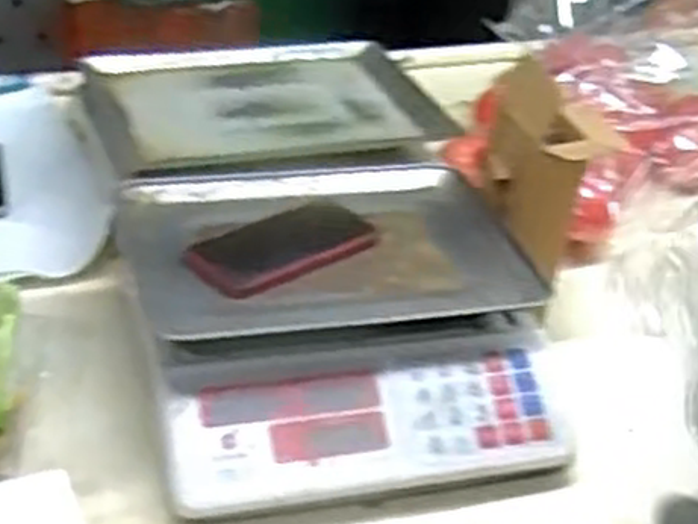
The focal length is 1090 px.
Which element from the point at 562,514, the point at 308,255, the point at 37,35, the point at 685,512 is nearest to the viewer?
the point at 685,512

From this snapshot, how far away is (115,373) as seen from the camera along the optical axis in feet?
3.103

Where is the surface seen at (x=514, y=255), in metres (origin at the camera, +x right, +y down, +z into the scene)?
(0.139, -0.006, 0.917)

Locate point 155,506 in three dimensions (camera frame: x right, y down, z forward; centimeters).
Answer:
(-14.2, 17.9, 79.9)

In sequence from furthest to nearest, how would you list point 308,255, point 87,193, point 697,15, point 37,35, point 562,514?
1. point 37,35
2. point 697,15
3. point 87,193
4. point 308,255
5. point 562,514

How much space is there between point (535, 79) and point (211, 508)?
434 mm

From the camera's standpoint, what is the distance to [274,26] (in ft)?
9.577

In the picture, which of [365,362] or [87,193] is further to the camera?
[87,193]

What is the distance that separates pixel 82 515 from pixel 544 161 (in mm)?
455

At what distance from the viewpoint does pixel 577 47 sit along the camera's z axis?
52.72 inches

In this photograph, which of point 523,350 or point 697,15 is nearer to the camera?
point 523,350

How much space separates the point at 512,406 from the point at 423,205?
207mm

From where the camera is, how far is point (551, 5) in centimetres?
119.4

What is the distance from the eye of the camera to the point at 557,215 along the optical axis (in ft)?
2.985

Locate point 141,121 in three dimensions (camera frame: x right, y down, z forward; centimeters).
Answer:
(-20.3, -13.7, 106.9)

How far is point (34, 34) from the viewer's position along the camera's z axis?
9.006 feet

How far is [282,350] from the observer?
2.685 ft

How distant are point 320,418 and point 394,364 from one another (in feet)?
0.236

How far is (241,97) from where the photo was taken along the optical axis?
112.7cm

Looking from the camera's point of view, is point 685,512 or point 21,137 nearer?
point 685,512

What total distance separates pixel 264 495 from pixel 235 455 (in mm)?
36

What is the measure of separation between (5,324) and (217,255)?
17.4 cm

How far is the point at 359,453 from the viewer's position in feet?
2.634
